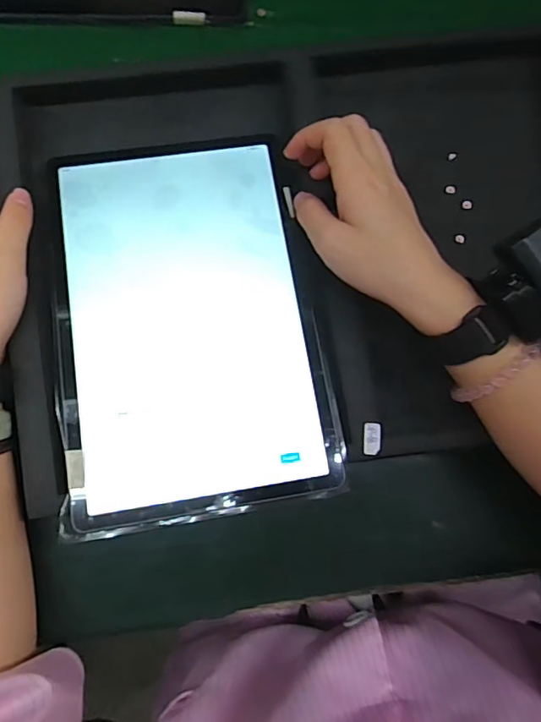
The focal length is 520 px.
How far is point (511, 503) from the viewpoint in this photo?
1.159 ft

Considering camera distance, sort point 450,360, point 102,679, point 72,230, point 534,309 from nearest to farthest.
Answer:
point 534,309 < point 450,360 < point 72,230 < point 102,679

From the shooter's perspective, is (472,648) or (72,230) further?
(72,230)

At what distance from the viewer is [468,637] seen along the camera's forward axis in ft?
1.097

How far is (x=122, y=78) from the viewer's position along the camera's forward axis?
0.362 m

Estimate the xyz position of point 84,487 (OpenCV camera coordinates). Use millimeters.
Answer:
(-112, 77, 314)

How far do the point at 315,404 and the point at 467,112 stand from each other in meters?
0.250

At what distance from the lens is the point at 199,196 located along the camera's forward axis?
0.362 meters

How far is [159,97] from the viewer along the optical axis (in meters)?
0.374

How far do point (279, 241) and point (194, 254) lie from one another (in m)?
0.059

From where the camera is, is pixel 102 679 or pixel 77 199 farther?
pixel 102 679

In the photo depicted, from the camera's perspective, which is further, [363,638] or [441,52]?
[441,52]

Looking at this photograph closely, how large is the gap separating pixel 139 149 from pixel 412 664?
1.265 feet

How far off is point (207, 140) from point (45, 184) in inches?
4.65

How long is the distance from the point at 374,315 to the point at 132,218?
0.582 ft

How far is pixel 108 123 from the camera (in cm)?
37.2

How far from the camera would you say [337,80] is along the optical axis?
0.371m

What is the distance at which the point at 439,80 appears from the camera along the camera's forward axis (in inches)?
15.07

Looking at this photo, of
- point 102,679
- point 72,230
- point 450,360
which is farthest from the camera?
point 102,679

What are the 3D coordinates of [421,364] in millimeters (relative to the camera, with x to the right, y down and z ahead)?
(95, 2, 328)

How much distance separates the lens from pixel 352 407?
339 mm

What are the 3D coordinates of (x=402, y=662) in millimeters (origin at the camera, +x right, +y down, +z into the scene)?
(80, 182, 314)

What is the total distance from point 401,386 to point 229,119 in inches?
8.90
